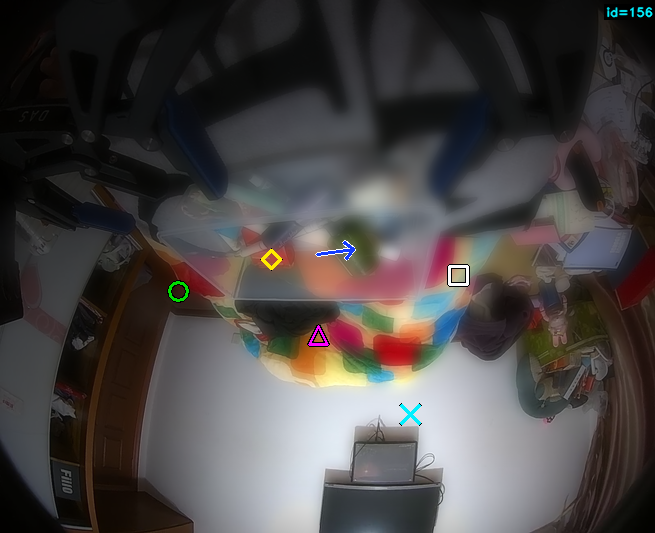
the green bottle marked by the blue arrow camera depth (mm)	266
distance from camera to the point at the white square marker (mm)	488
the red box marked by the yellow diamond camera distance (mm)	319
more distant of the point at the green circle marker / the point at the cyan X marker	point at the green circle marker
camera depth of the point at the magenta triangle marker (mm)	886
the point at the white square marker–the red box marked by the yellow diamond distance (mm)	392
